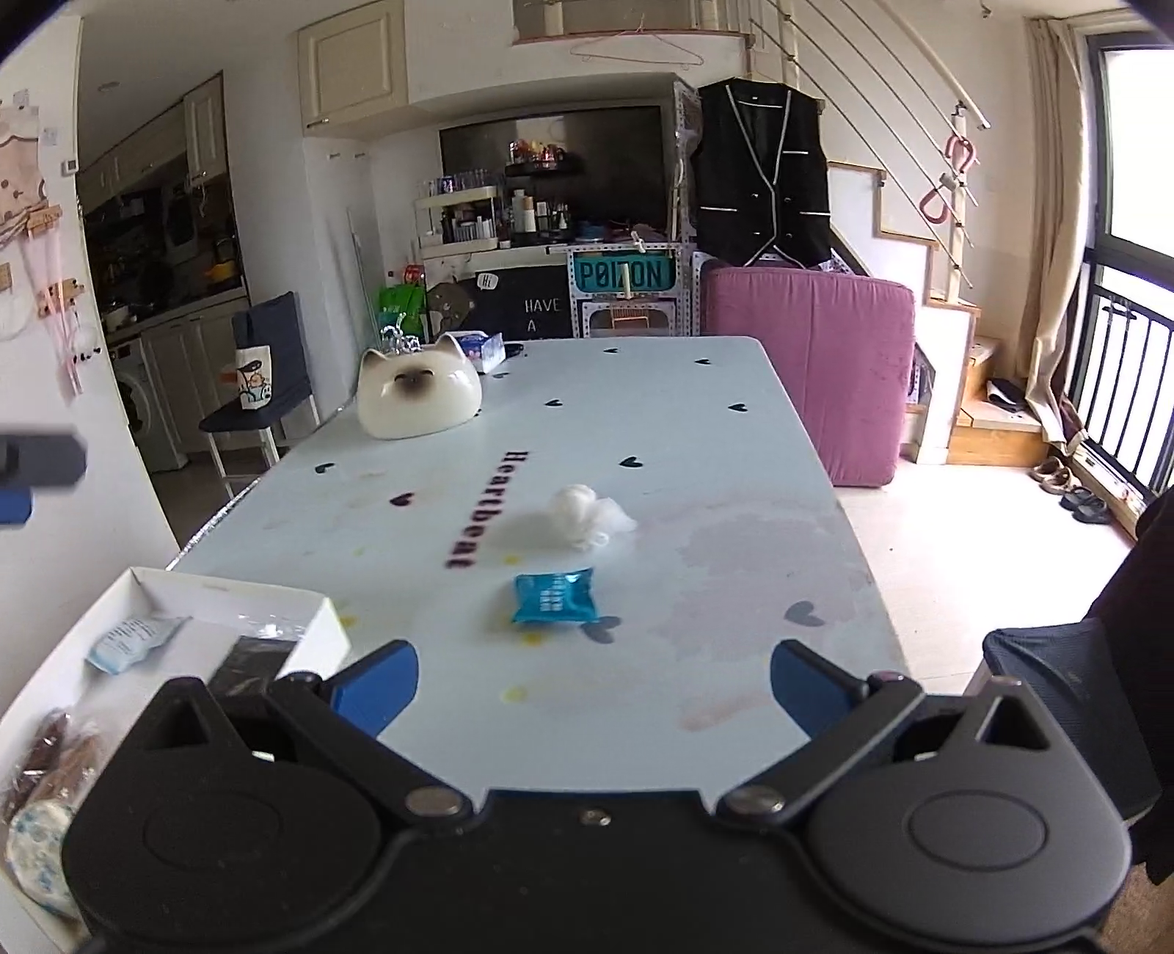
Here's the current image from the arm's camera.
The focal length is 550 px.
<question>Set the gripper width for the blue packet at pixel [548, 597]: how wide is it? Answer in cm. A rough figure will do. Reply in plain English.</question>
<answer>From the image, the width of the blue packet at pixel [548, 597] is estimated at 5 centimeters.</answer>
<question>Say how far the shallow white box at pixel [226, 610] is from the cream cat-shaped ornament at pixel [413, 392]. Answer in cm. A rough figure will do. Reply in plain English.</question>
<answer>distance from the shallow white box at pixel [226, 610] to the cream cat-shaped ornament at pixel [413, 392] is roughly 38 centimeters</answer>
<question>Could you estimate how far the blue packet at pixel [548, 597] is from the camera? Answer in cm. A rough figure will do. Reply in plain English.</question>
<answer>The camera is separated from the blue packet at pixel [548, 597] by 39 centimeters.</answer>
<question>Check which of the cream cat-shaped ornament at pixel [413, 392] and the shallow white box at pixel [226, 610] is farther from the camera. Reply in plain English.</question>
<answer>Of the cream cat-shaped ornament at pixel [413, 392] and the shallow white box at pixel [226, 610], the one farther from the camera is the cream cat-shaped ornament.</answer>
